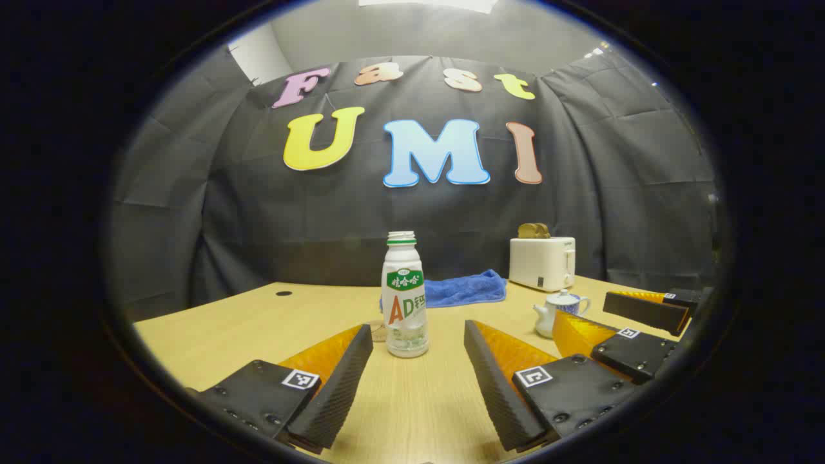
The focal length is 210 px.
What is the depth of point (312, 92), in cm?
65.6
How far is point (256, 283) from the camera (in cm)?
67.8
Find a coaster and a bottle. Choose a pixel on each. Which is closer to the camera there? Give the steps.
Coaster: at (379, 330), depth ≈ 35.9 cm
Bottle: at (404, 298), depth ≈ 25.2 cm
Depths: 25.2 < 35.9
Closer to the camera: bottle
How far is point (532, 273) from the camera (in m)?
0.58
